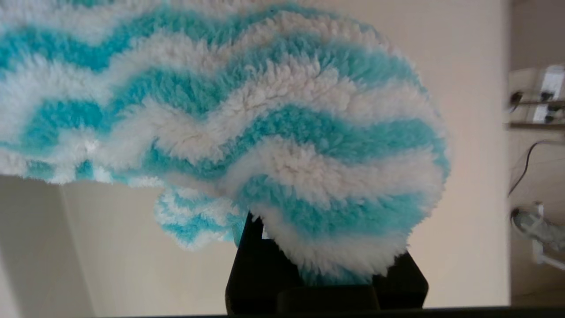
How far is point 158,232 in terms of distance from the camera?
230 millimetres

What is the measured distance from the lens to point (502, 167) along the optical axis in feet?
0.857

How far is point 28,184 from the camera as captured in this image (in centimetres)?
19.4
